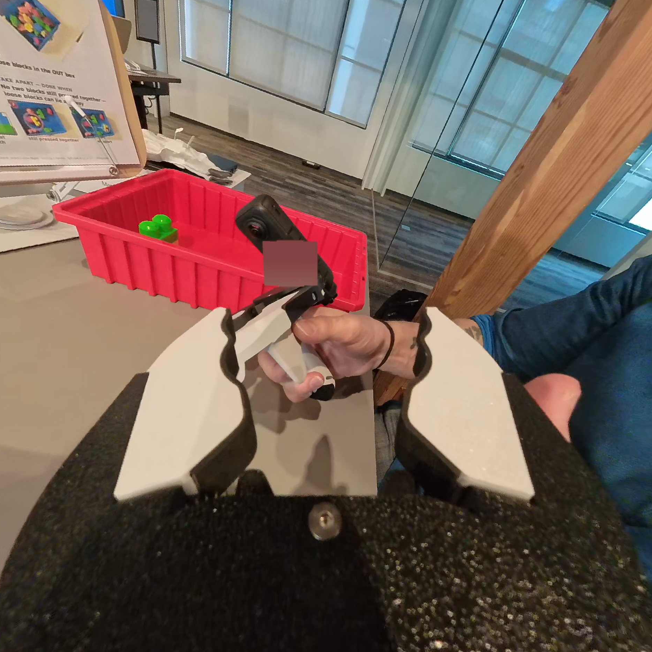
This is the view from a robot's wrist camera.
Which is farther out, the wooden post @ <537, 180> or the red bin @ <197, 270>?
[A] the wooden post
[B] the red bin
[A]
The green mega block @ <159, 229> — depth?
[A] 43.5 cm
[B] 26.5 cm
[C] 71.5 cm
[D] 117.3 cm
[A]
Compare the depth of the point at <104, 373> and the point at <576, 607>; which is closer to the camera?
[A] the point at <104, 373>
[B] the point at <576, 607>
[B]
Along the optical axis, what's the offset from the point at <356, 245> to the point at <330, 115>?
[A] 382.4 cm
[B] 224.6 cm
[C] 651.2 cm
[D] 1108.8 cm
[A]
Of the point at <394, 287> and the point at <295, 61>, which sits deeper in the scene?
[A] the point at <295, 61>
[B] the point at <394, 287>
[A]
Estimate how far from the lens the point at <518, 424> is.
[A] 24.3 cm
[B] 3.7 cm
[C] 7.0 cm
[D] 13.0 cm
[C]
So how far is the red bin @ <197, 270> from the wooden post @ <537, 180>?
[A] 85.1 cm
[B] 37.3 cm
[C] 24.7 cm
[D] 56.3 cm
[A]
